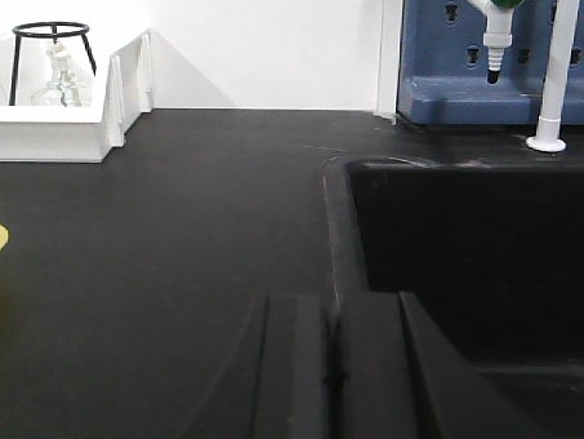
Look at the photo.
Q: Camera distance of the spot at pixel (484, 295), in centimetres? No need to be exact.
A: I'd estimate 74 centimetres.
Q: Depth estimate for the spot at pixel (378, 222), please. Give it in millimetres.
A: That's 707 millimetres.
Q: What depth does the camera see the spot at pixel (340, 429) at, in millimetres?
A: It's 87 millimetres away.
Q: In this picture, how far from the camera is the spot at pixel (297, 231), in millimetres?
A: It's about 550 millimetres away.
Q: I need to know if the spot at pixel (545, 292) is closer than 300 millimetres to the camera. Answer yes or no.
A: No
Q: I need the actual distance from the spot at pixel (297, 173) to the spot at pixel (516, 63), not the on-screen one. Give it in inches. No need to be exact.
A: 13 inches or so.
